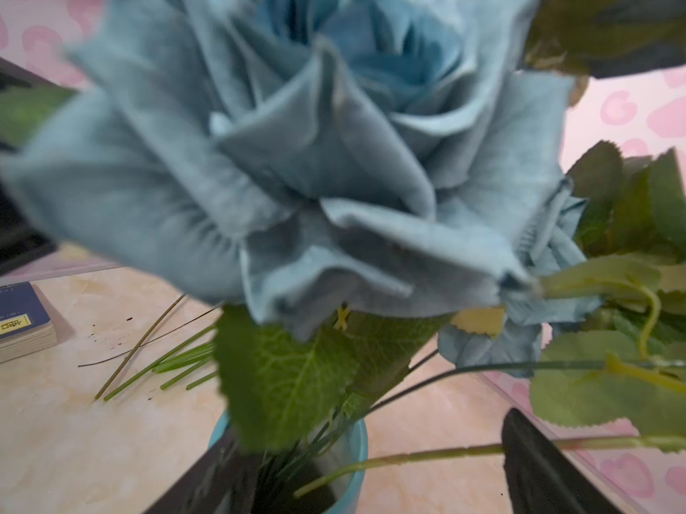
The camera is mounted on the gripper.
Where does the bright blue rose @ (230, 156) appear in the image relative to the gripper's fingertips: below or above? In the image, the bright blue rose @ (230, 156) is above the gripper's fingertips.
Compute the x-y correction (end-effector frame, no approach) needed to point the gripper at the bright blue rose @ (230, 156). The offset is 0.024 metres left and 0.079 metres up.
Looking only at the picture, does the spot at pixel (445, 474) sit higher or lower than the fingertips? The spot at pixel (445, 474) is lower in the picture.
